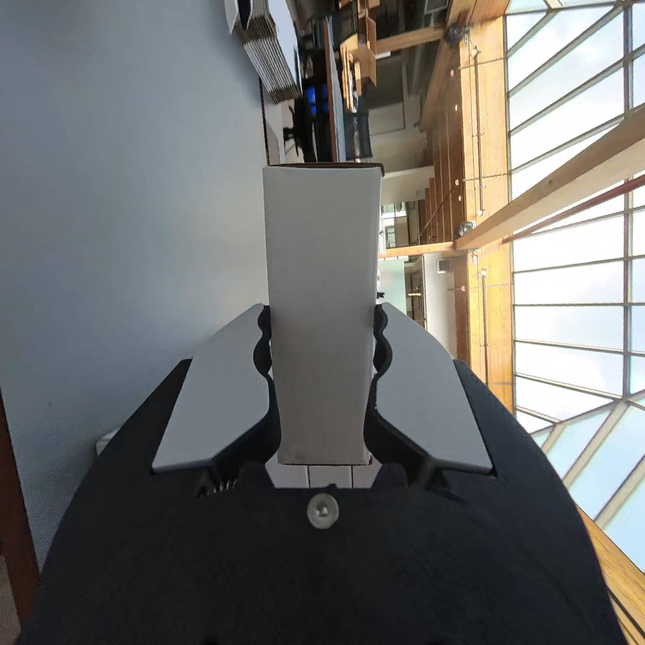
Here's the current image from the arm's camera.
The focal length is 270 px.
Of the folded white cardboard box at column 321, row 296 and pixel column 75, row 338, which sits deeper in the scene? Pixel column 75, row 338.
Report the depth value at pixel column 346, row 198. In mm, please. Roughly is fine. ~119 millimeters.
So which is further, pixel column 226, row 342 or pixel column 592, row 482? Pixel column 592, row 482.
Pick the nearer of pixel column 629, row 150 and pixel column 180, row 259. Pixel column 180, row 259.
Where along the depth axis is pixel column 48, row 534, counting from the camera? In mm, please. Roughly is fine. ~206 millimeters.
